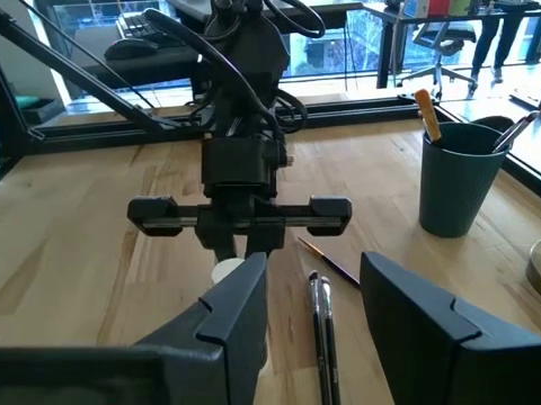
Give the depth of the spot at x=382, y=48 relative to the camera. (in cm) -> ~243.3 centimeters
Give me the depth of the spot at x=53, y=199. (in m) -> ~0.502 meters
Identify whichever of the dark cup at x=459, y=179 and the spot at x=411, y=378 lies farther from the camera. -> the dark cup at x=459, y=179
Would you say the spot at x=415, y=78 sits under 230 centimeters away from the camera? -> no
